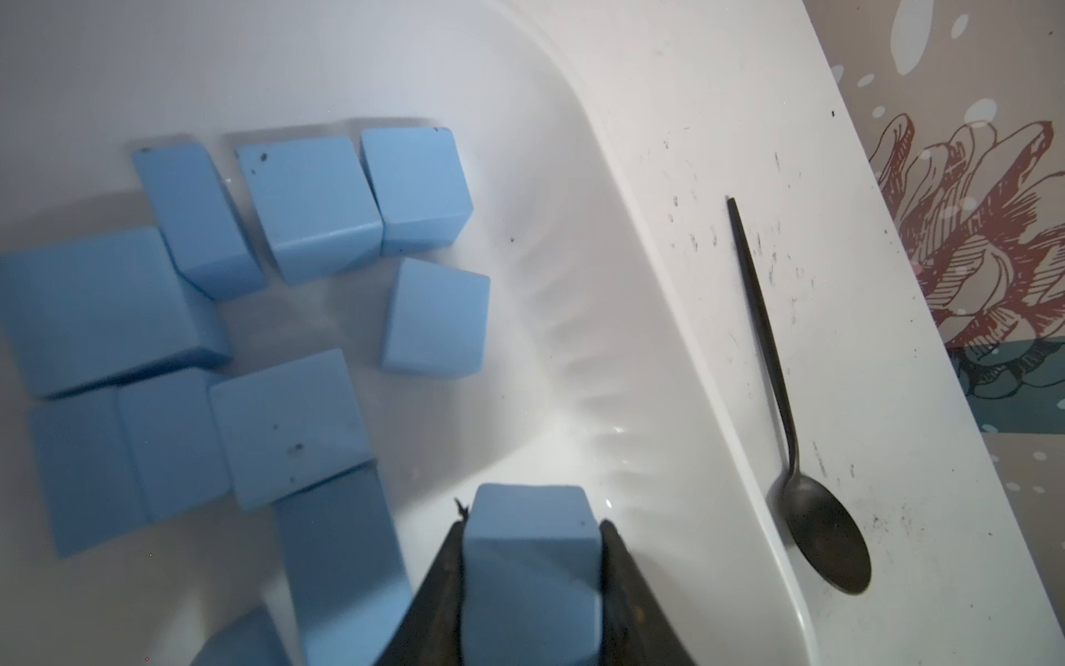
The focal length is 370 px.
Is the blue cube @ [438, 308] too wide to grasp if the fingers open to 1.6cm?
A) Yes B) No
A
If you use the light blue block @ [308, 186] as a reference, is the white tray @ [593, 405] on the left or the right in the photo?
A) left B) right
B
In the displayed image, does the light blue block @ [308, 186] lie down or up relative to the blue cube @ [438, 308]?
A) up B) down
A
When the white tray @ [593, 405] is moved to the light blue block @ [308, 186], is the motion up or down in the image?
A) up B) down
A
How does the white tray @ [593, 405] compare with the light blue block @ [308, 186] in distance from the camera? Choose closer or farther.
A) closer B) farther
B
